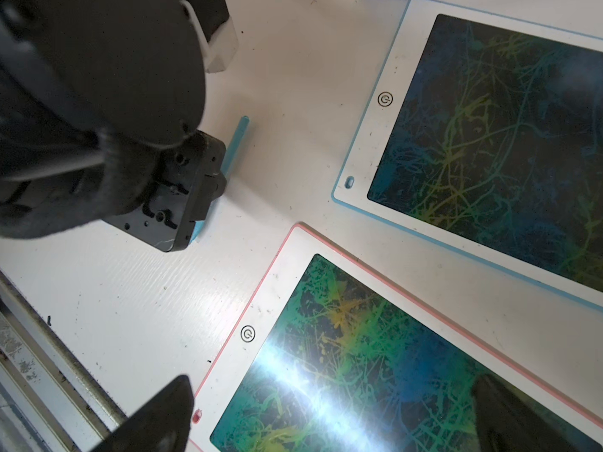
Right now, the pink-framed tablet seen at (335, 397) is fourteen centimetres from the gripper tips.
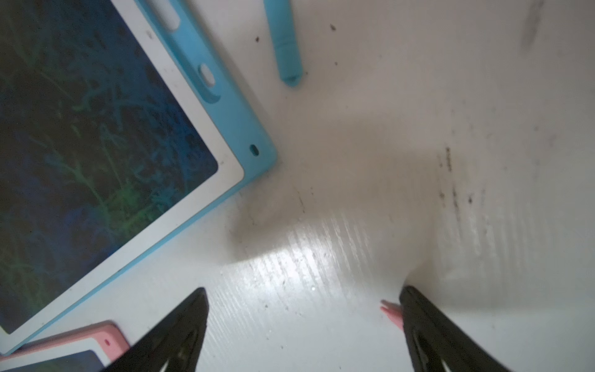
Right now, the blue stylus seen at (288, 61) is nine centimetres from the gripper tips.
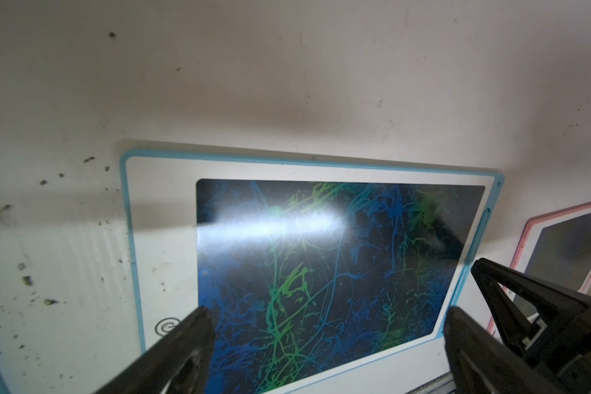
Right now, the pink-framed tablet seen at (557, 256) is forty-three centimetres from the gripper tips.
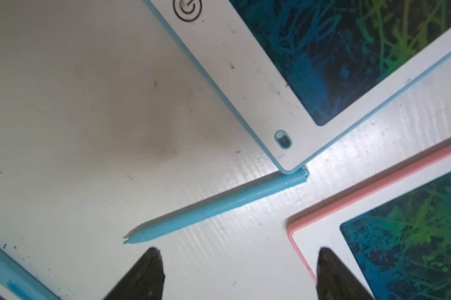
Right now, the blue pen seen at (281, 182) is five centimetres from the gripper tips.
